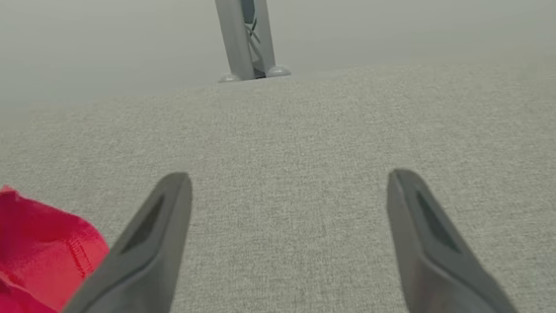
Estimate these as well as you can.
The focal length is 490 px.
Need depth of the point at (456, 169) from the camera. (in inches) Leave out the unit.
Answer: 11.5
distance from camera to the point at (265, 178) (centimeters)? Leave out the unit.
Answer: 30.6
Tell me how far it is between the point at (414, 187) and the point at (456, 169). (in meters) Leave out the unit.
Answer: 0.213
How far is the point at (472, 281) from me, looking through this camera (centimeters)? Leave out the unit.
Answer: 7.7
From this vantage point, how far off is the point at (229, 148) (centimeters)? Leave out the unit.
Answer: 33.9
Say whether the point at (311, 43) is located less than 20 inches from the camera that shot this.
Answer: no
